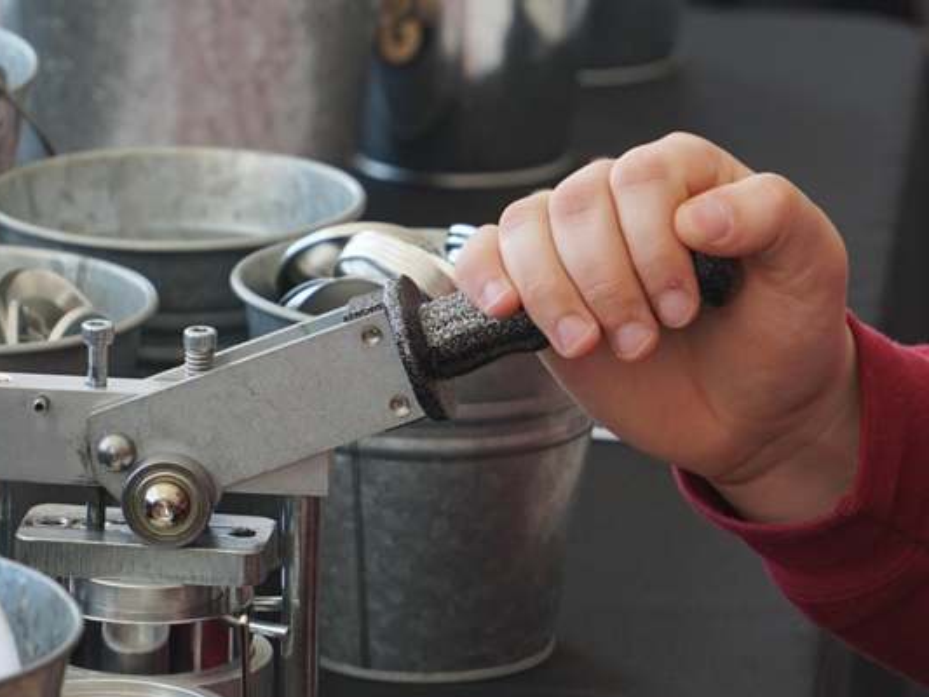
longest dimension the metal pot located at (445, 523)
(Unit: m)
About 0.19 m, I think.
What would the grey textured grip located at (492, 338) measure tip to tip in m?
I'd say 0.12 m.
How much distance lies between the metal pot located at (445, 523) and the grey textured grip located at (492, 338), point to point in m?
I get 0.26 m.
